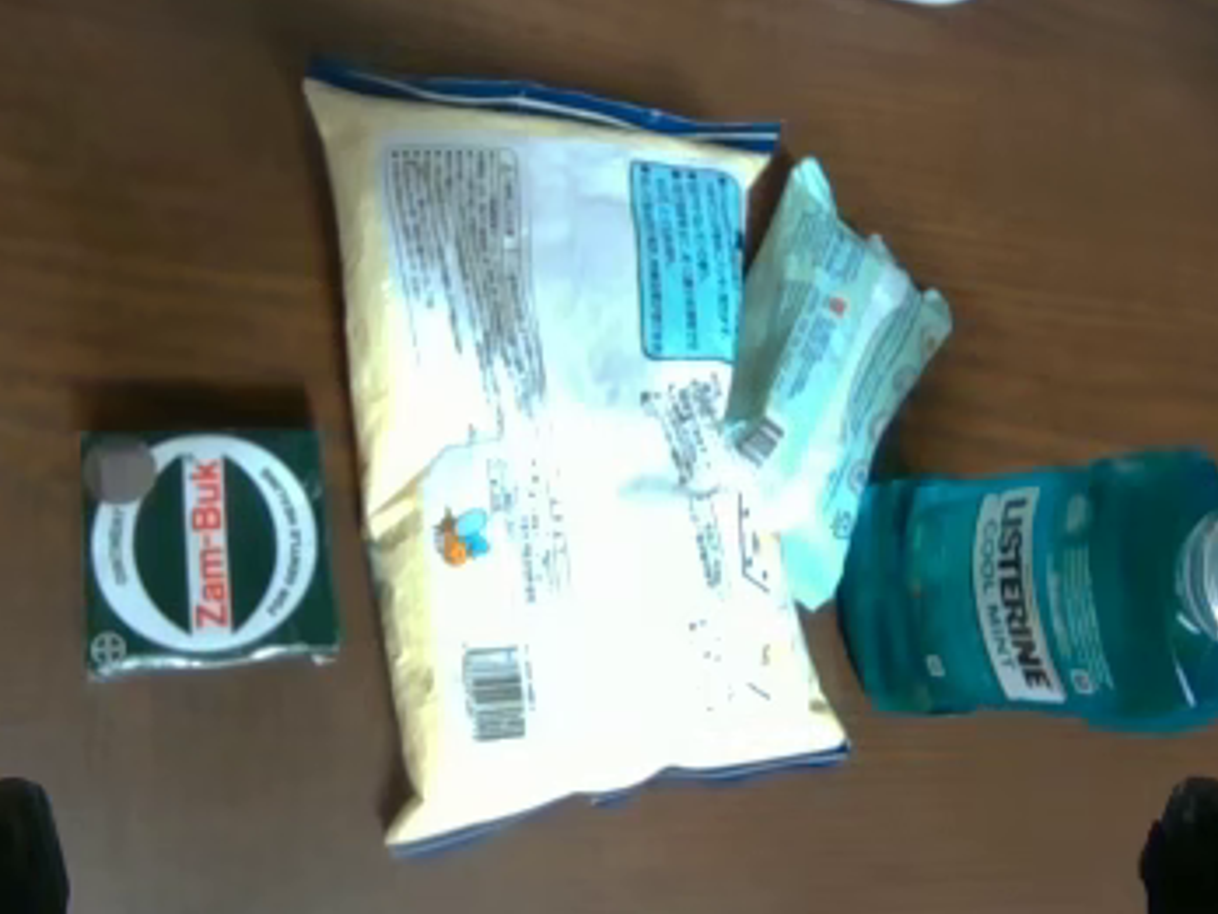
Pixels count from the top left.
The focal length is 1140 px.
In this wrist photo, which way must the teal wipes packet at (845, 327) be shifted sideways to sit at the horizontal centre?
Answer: left
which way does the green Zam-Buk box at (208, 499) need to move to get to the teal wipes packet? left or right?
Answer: right
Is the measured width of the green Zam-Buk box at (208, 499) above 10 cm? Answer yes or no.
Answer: no
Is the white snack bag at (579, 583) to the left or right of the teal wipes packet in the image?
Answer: left
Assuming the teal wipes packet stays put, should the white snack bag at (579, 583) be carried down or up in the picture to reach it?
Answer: up
